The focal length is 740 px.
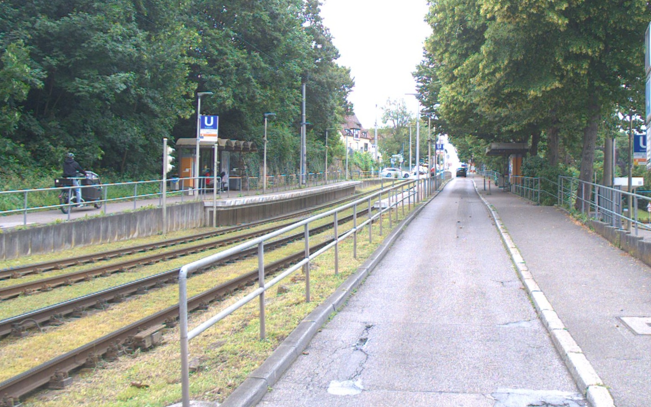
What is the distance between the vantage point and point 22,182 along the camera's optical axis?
27.3m

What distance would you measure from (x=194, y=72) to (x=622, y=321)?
3670cm

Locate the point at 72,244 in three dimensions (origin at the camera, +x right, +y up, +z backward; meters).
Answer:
(-6.72, -1.03, -20.14)

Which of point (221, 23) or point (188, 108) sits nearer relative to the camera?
point (188, 108)

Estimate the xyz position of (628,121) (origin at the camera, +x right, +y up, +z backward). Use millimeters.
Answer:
(9591, 2450, -22791)

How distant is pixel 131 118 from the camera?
35.1m

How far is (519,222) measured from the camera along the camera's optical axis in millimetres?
19381

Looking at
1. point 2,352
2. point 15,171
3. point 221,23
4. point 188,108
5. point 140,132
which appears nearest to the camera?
point 2,352

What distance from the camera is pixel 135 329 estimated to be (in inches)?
345

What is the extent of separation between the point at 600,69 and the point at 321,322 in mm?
15070

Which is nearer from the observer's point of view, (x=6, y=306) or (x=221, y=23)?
(x=6, y=306)

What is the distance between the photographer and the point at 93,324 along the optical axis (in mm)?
9611

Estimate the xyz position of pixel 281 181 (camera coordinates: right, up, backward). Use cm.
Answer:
(-315, 151, -5348)

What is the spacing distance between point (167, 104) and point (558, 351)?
2947 cm

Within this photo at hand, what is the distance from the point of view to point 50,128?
29.9 metres

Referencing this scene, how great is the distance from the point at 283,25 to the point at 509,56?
89.3 ft

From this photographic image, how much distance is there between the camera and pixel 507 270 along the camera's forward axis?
38.4 ft

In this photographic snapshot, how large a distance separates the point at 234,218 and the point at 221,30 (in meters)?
16.8

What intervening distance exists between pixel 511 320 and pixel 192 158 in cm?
3058

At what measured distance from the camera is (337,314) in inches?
329

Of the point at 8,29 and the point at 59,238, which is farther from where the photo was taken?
the point at 8,29

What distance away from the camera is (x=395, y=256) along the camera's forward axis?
45.3 ft

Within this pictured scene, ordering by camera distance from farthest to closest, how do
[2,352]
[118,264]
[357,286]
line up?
1. [118,264]
2. [357,286]
3. [2,352]
